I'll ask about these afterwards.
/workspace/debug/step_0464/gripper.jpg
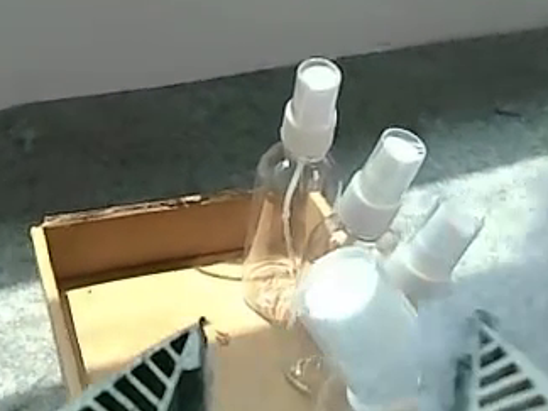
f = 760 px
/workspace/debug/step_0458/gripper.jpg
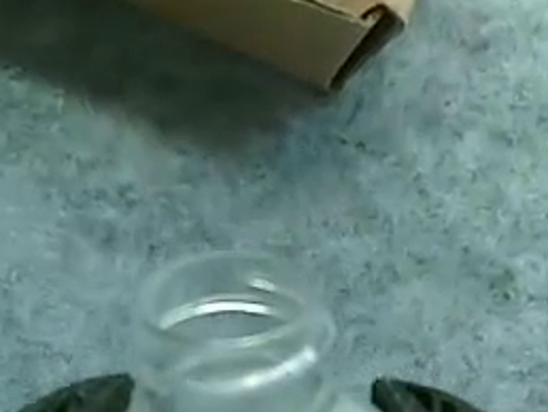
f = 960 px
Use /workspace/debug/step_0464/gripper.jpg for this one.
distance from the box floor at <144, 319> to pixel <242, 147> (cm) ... 16.0
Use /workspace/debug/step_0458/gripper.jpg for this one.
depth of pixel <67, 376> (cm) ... 18.6
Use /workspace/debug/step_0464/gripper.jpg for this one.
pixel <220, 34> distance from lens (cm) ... 53.5
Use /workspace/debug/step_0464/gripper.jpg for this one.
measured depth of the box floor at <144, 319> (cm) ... 38.7
